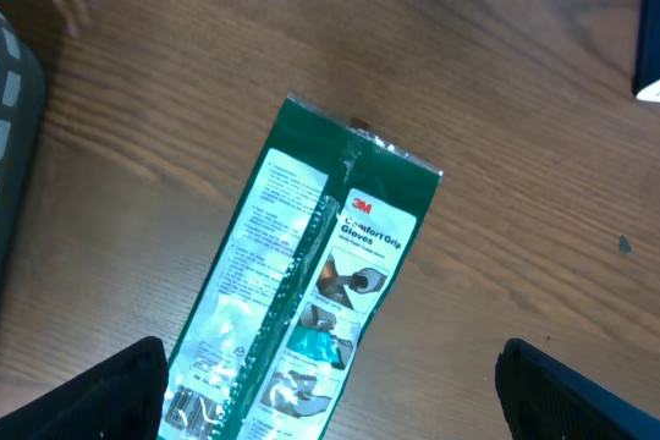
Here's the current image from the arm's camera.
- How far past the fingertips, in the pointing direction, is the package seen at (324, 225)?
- Close to 20.2 centimeters.
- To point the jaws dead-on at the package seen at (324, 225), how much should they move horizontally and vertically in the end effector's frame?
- It's 0.4 centimeters left and 6.6 centimeters down in the gripper's frame.
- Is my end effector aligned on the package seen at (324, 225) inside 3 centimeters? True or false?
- false
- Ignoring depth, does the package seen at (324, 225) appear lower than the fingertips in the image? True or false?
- False.
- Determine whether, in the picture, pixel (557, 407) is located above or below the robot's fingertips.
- In the picture, pixel (557, 407) is below the robot's fingertips.
